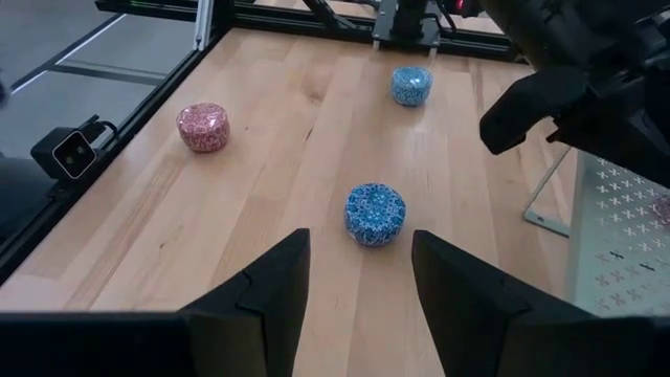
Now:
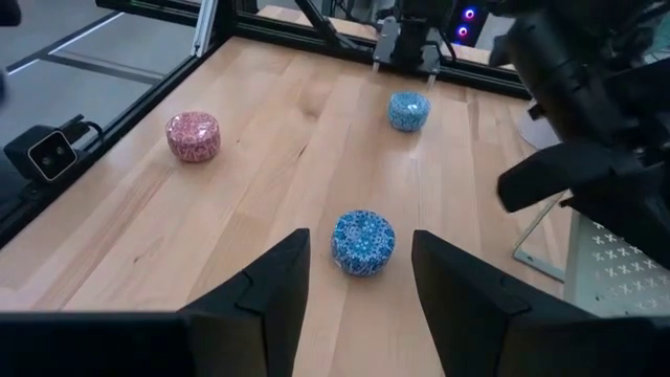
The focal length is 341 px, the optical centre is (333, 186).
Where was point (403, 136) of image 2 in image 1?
[408, 111]
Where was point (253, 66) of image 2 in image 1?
[255, 55]
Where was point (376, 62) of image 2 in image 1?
[376, 40]
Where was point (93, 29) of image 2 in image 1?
[97, 35]
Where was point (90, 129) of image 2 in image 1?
[106, 128]
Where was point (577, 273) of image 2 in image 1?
[582, 223]
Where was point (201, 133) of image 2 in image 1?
[211, 123]
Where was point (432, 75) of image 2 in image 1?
[433, 48]
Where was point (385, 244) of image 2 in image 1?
[396, 213]
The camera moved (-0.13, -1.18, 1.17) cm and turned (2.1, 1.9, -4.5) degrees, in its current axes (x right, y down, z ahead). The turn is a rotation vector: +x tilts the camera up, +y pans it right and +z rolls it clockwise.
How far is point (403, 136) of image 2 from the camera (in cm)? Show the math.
In image 1: (408, 111)
Lens distortion: small
With the camera's turn undone = (408, 111) rotated by (-2.1, -1.9, 4.5) degrees = (401, 130)
Shift in y = 130 - 136 = -6 px, too small to triangulate
Depth by eye: about 51.1 cm
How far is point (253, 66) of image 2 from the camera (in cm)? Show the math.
In image 1: (255, 55)
Lens distortion: small
With the camera's turn undone = (255, 55) rotated by (-2.1, -1.9, 4.5) degrees = (254, 62)
Shift in y = 62 - 66 = -4 px, too small to triangulate
Depth by eye: about 60.1 cm
